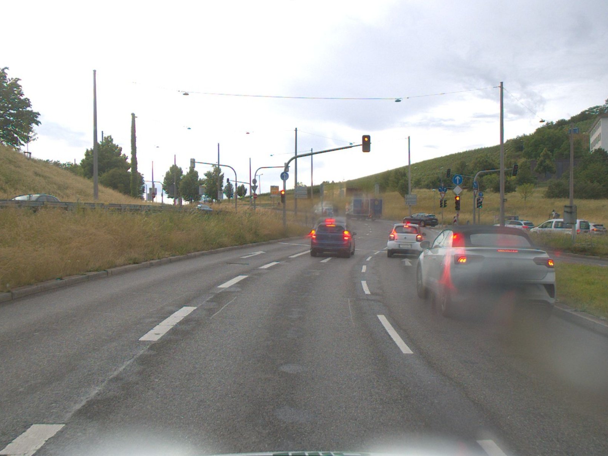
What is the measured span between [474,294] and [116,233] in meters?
12.7

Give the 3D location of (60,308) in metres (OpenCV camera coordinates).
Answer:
(-3.97, 1.25, 9.95)

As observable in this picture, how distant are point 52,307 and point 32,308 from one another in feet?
1.06

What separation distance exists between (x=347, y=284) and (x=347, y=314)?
4.63m

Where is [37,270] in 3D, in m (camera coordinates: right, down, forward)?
(-5.48, 0.83, 12.47)

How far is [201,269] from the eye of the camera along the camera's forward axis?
17.6 meters

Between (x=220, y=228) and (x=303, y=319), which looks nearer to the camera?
(x=303, y=319)

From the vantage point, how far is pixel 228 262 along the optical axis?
21.4 m

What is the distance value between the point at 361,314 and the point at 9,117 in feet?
215

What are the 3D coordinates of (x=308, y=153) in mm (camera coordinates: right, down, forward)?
(332, -4863, 42041)

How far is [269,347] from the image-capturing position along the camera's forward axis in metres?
7.48

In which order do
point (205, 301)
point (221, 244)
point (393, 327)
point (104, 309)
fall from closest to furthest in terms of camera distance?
1. point (393, 327)
2. point (104, 309)
3. point (205, 301)
4. point (221, 244)

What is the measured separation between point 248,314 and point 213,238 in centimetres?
1827

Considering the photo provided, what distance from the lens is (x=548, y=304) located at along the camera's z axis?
9678mm

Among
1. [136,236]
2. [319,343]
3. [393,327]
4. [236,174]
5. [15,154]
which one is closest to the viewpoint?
[319,343]

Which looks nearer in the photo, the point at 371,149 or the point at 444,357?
the point at 444,357

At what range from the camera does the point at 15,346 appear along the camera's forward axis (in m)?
7.15

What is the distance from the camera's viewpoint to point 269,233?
37886mm

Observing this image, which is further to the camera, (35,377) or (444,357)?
(444,357)

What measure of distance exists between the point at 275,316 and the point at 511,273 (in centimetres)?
375

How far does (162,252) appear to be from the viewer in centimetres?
2107

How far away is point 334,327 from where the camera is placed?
912 centimetres

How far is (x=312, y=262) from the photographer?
73.5ft
